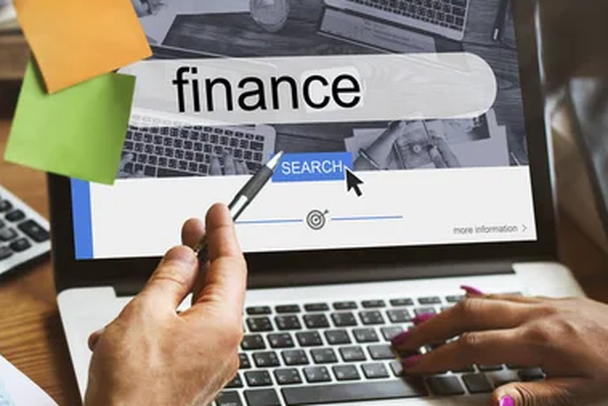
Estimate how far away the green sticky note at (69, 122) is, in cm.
91.0
